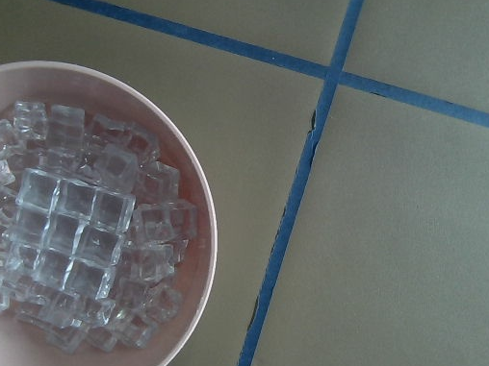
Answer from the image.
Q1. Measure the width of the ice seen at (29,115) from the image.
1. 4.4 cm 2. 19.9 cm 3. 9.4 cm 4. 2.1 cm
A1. 4

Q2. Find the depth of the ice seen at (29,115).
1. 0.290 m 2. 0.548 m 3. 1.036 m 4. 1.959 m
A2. 1

